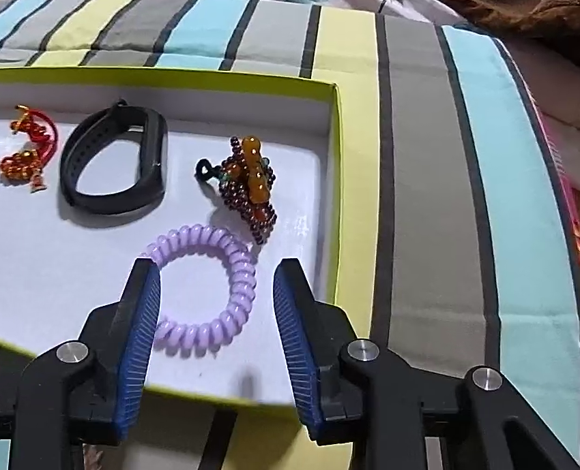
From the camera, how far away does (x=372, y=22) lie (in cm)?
29.2

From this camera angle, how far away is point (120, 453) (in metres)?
0.131

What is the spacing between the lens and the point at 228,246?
173 mm

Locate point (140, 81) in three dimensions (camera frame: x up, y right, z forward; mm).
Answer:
(82, -79, 203)

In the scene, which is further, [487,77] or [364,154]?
[487,77]

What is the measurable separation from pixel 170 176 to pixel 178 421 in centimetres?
11.7

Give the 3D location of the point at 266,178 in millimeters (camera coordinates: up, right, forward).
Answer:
(24, -10, 176)

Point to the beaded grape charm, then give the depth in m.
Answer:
(251, 187), 0.173 m

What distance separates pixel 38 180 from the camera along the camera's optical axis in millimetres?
188

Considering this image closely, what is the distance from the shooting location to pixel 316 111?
0.207 meters

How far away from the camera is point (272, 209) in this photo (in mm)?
189

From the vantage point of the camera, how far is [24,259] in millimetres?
166

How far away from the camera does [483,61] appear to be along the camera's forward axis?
0.270m

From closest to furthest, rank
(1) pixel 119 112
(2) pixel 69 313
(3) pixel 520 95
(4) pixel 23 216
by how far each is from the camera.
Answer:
(2) pixel 69 313, (4) pixel 23 216, (1) pixel 119 112, (3) pixel 520 95

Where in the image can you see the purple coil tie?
(210,289)

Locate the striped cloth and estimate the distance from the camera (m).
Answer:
[415, 187], 0.206 m

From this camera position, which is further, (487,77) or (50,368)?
(487,77)

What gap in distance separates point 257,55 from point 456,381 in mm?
236

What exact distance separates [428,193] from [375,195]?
2.9cm

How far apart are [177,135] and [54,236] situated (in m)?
0.084
